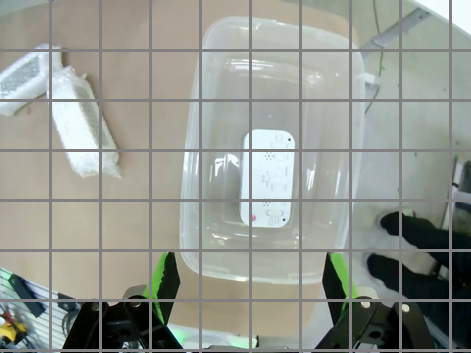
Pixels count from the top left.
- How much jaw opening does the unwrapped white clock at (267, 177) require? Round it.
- 3 inches
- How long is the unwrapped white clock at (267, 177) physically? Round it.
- 5 inches
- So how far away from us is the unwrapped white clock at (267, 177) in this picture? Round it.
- 14 inches
